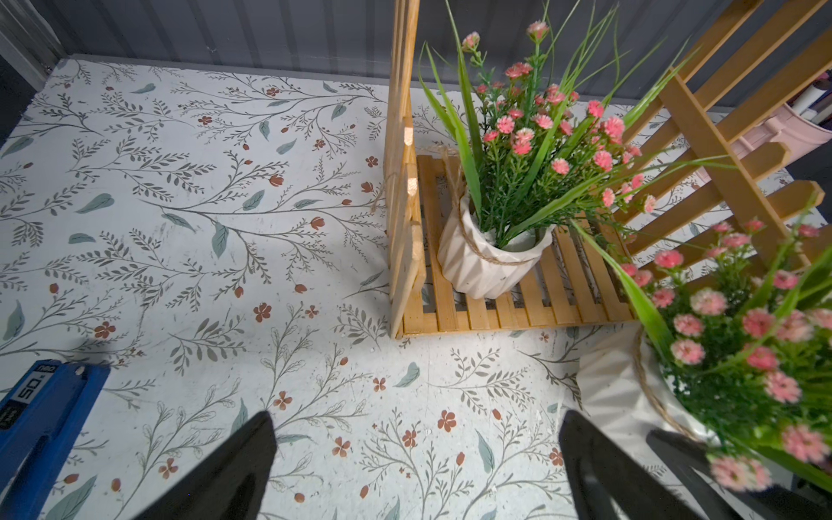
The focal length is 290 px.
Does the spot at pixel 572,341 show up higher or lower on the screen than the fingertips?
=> higher
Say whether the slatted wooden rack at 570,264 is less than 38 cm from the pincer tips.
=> yes
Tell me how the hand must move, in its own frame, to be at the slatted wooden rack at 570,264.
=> 17.6 cm right; 6.6 cm down; 23.0 cm forward
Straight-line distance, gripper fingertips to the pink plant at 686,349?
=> 16.5 cm
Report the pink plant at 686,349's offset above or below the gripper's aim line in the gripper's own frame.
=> 2.7 cm down
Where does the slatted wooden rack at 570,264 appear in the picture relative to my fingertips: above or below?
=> above
